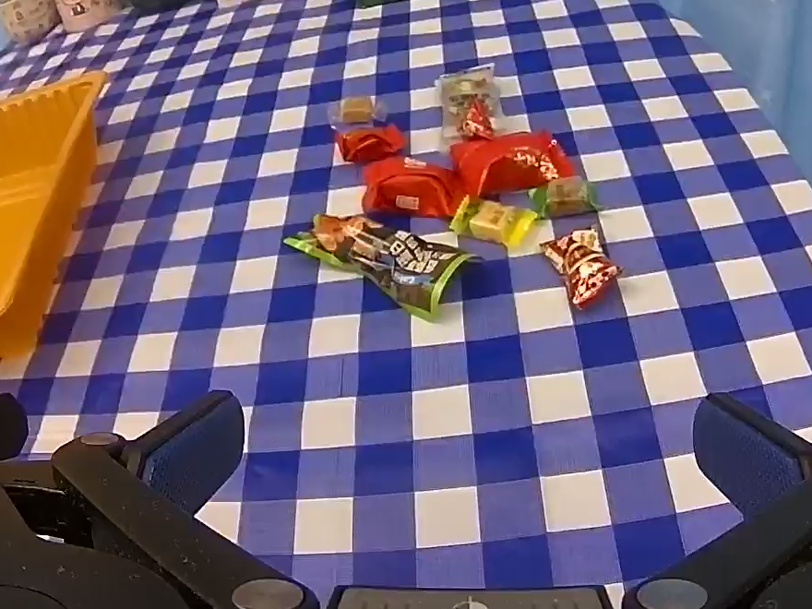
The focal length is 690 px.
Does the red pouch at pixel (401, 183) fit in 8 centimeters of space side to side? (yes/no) yes
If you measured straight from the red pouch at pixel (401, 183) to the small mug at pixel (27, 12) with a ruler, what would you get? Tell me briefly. Just about 67.3 centimeters.
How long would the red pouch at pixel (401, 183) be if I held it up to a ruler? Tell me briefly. I'd put the red pouch at pixel (401, 183) at 5.9 centimeters.
